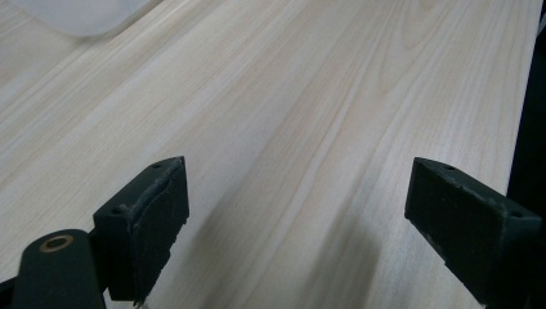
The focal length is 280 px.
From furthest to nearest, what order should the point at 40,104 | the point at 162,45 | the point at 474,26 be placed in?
1. the point at 474,26
2. the point at 162,45
3. the point at 40,104

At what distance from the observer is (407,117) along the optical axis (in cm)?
14.3

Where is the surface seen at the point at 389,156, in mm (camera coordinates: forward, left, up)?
(133, -55, -1)

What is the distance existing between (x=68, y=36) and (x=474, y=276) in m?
0.211

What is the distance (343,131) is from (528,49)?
0.137m

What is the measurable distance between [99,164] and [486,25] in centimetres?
23.8

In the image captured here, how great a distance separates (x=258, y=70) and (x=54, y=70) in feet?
0.352

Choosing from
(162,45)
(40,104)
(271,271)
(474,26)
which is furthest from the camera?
(474,26)

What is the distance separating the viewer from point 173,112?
13.8 cm

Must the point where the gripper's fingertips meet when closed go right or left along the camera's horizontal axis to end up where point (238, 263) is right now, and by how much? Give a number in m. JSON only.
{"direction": "left", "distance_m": 0.023}

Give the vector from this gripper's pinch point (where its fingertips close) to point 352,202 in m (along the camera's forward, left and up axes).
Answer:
(0.008, -0.025, -0.013)

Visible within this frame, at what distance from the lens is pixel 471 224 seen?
0.070 meters

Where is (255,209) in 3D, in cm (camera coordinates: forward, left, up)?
(11.9, 0.7, -2.3)

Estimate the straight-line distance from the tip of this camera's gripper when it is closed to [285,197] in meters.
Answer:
0.014

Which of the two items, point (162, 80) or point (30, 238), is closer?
point (30, 238)

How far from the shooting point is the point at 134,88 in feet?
0.471

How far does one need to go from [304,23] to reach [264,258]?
0.138m

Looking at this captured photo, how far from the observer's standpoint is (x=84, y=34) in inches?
5.97

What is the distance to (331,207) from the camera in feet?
0.395

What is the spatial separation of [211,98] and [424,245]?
11.8 centimetres

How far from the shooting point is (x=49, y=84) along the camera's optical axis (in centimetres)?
14.2

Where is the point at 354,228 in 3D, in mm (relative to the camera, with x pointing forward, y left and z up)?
(117, -34, -31)

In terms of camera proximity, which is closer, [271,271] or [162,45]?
[271,271]

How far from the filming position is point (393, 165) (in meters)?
0.131

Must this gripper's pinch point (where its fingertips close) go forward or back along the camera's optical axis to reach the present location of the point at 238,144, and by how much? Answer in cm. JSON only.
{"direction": "forward", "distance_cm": 1.9}

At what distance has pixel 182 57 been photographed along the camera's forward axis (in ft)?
0.506
